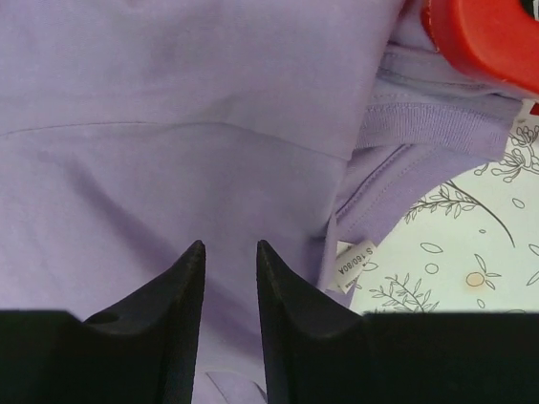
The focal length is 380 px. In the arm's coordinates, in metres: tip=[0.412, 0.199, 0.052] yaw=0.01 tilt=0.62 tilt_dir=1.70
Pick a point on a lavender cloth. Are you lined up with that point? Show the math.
Lavender cloth: at (123, 115)
Spot straight below the gripper: (236, 224)
Error right in the picture ≈ -0.050 m
Error up in the picture ≈ 0.051 m
Picture right, in the arm's axes = (cos(yaw), sin(yaw)) = (cos(0.01), sin(0.01)) = (1.000, 0.010)
Picture up, in the arm's axes = (-sin(yaw), cos(yaw)) = (-0.010, 1.000)
Move = error right × picture right + error up × picture up = -0.050 × (1.000, 0.010) + 0.051 × (-0.010, 1.000) = (-0.051, 0.050) m
Goal = tip + move = (0.412, 0.199) + (-0.051, 0.050) = (0.361, 0.249) m
Distance to move = √((-0.051)² + 0.050²) = 0.071 m
Lined up (within 0.02 m)? 0.071 ≥ 0.02, so no
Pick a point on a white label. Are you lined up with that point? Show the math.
White label: at (353, 259)
Spot straight below the gripper: (236, 224)
Error right in the picture ≈ 0.056 m
Error up in the picture ≈ -0.017 m
Picture right, in the arm's axes = (cos(yaw), sin(yaw)) = (cos(0.01), sin(0.01)) = (1.000, 0.010)
Picture up, in the arm's axes = (-sin(yaw), cos(yaw)) = (-0.010, 1.000)
Move = error right × picture right + error up × picture up = 0.056 × (1.000, 0.010) + (-0.017) × (-0.010, 1.000) = (0.056, -0.016) m
Goal = tip + move = (0.412, 0.199) + (0.056, -0.016) = (0.468, 0.183) m
Distance to move = √(0.056² + (-0.016)²) = 0.058 m
Lined up (within 0.02 m)? 0.058 ≥ 0.02, so no
